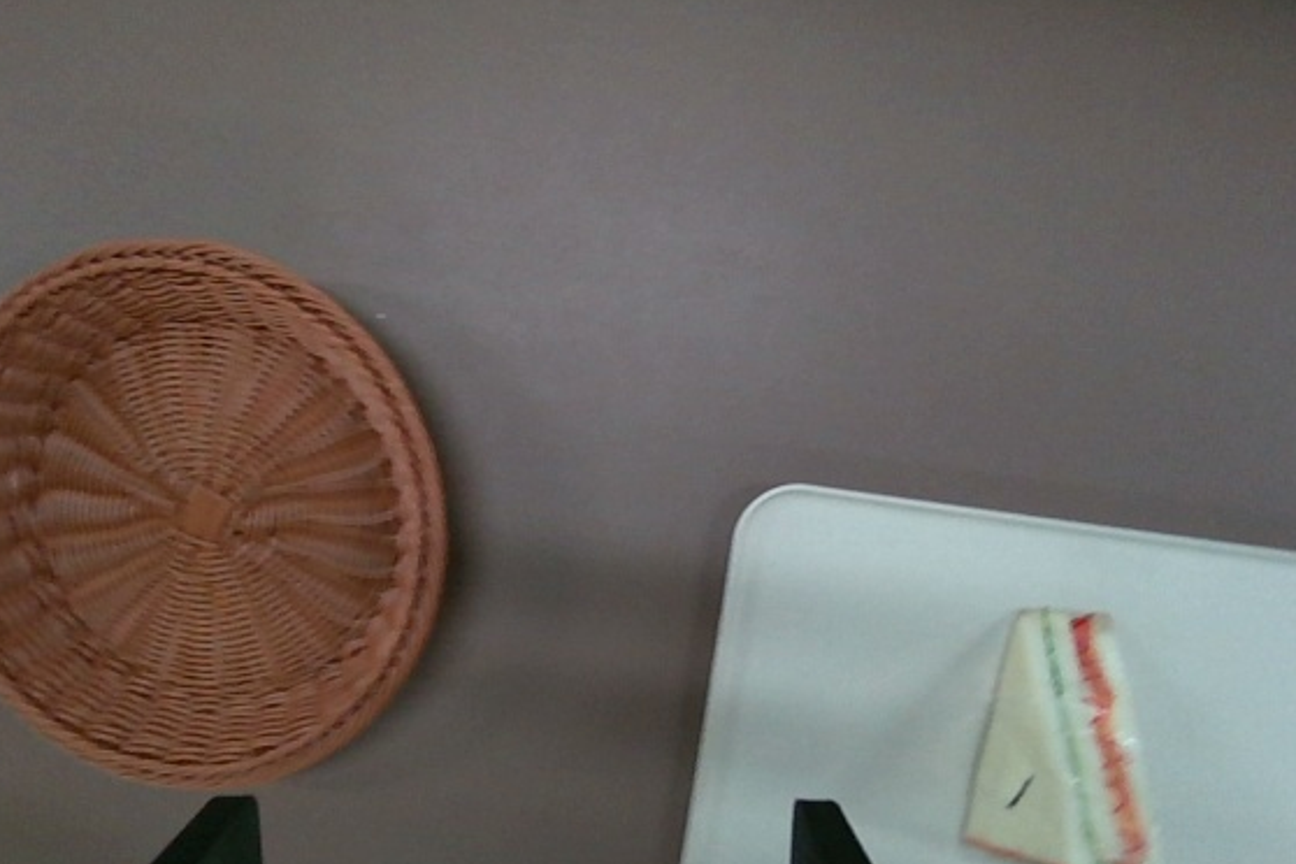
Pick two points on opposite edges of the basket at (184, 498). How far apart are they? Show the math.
Physical size ≈ 28.8 cm
Edges: (182, 242), (182, 783)
Size in the image = 783 - 242 = 541 px
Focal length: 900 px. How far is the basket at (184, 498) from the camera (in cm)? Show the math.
Depth = focal length · physical size / size in the image = 900 · 28.8 / 541 = 47.9 cm
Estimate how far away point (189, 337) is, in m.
0.50
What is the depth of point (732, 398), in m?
0.50
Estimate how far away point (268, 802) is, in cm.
55.0
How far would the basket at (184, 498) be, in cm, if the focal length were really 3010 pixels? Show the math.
Depth = focal length · physical size / size in the image = 3010 · 28.8 / 541 = 160.2 cm
